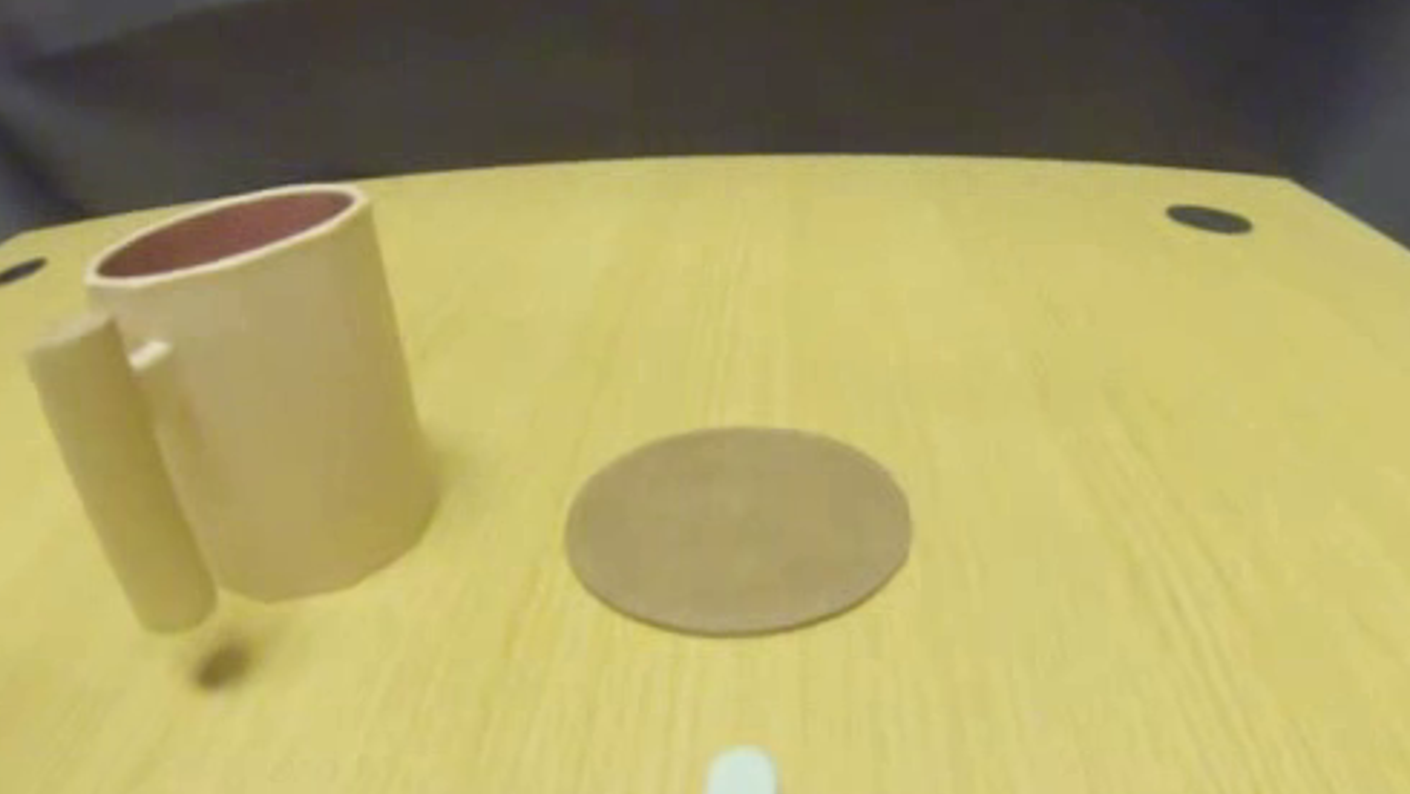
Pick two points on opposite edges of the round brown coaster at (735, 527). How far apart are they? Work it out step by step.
Physical size ≈ 9.3 cm
Edge pixels: (565, 532), (913, 532)
Size in the image = 913 - 565 = 348 px
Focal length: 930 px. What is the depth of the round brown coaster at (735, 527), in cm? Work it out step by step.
Depth = focal length × physical size / size in the image = 930 × 9.3 / 348 = 24.9 cm
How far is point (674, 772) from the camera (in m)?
0.18
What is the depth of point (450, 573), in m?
0.23
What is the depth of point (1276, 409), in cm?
29.5
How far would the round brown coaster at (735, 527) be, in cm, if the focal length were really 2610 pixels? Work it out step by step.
Depth = focal length × physical size / size in the image = 2610 × 9.3 / 348 = 69.8 cm
